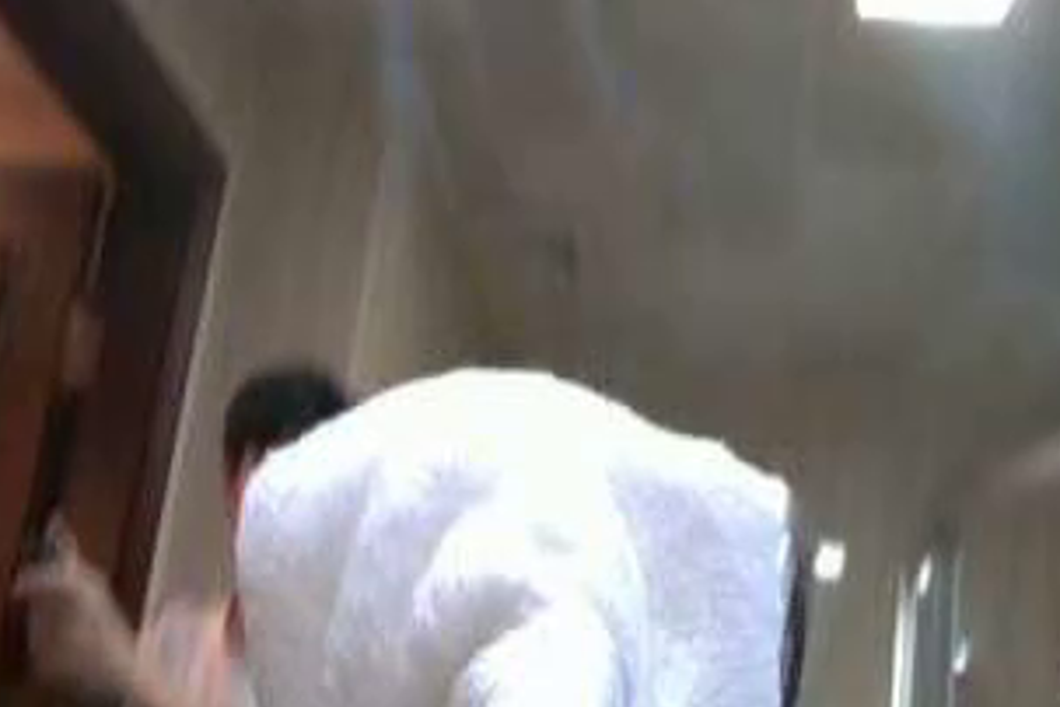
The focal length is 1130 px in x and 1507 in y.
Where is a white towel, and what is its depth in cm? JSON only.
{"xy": [512, 586], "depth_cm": 20.7}
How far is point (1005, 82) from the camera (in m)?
1.846
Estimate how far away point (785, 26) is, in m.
1.847
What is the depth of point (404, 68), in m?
2.135
